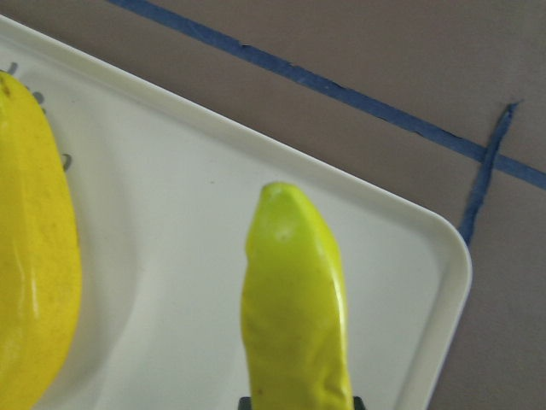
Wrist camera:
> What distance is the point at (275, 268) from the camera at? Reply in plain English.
5.3 inches from the camera.
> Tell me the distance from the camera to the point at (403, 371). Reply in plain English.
Its depth is about 8.9 inches.
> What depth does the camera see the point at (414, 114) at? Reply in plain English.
Its depth is about 9.6 inches.
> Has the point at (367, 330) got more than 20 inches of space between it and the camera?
nope
